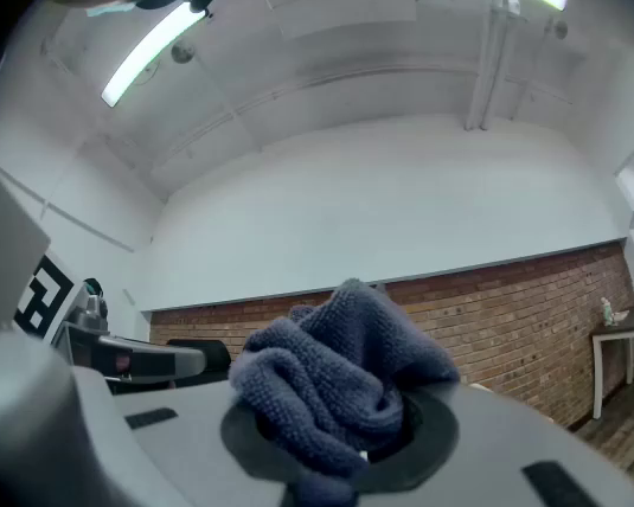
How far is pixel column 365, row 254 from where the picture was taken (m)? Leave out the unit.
1.04

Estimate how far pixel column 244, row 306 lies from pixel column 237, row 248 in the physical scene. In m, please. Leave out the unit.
0.47

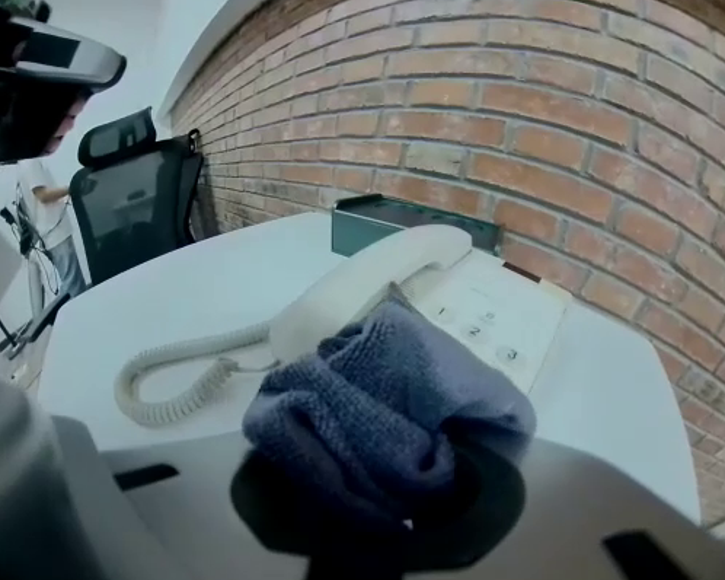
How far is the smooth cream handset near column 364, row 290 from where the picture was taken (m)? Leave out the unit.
0.15

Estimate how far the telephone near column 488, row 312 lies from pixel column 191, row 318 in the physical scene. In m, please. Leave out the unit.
0.30

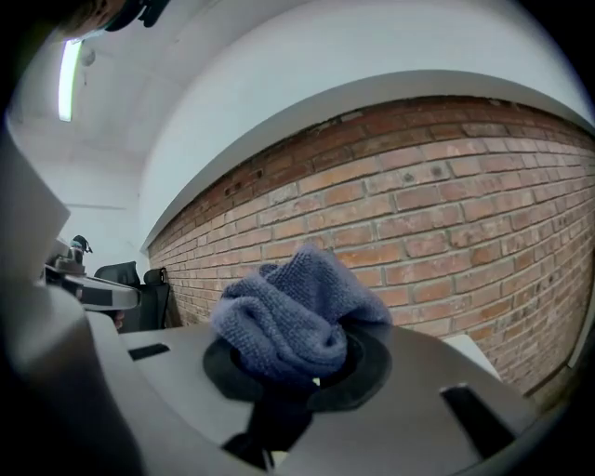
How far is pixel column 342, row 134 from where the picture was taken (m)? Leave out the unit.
0.36

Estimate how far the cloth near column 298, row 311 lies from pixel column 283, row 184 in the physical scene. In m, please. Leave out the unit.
0.45

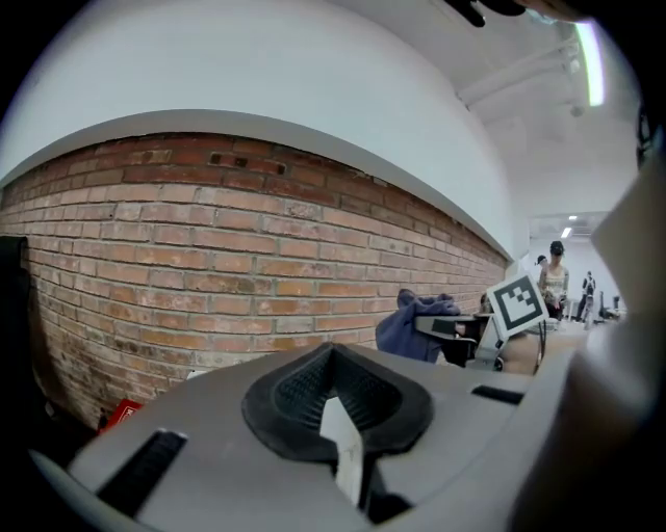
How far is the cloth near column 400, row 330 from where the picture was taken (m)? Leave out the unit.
0.24

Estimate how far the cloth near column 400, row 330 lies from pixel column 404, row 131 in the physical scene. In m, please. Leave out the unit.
0.65

